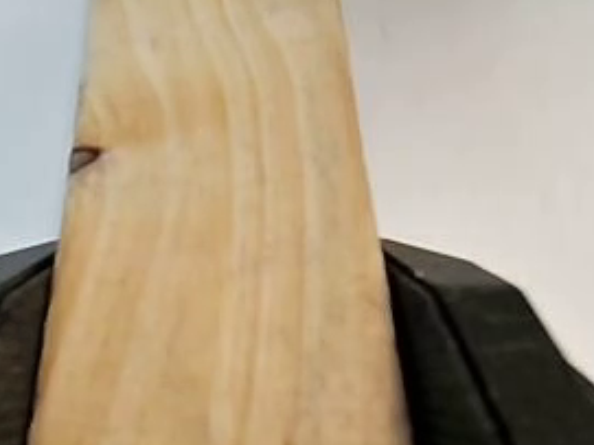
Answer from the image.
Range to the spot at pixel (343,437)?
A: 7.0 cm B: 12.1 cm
A
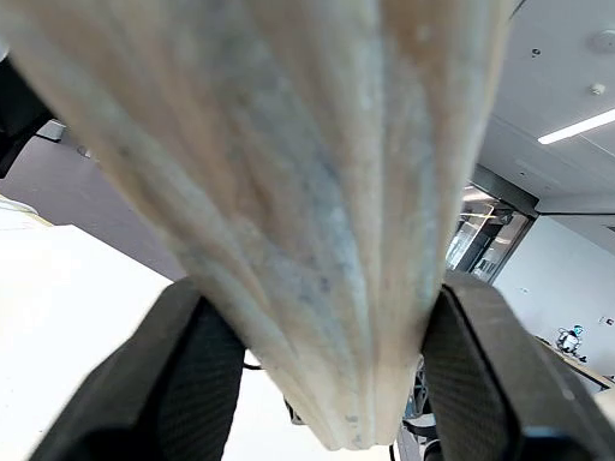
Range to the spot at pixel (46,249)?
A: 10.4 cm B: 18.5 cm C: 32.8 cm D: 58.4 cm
D
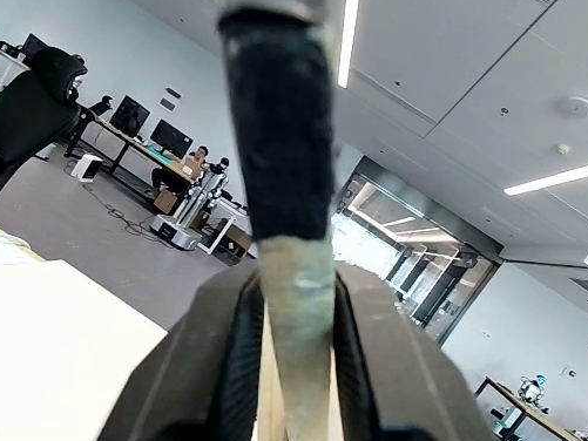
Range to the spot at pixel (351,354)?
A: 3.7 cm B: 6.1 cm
B
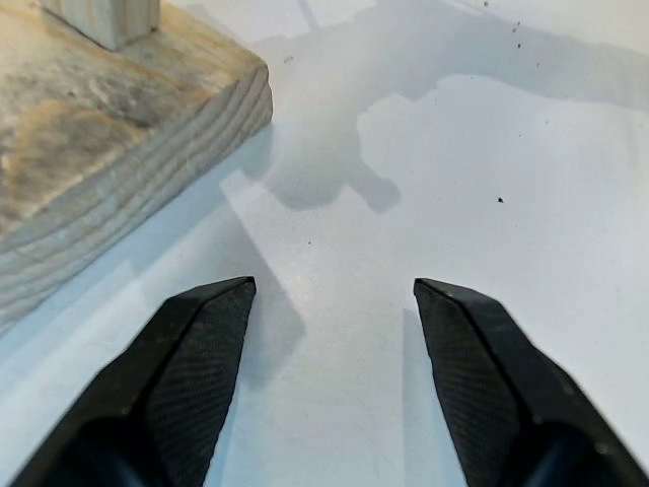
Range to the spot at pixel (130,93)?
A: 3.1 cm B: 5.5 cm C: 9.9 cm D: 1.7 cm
C
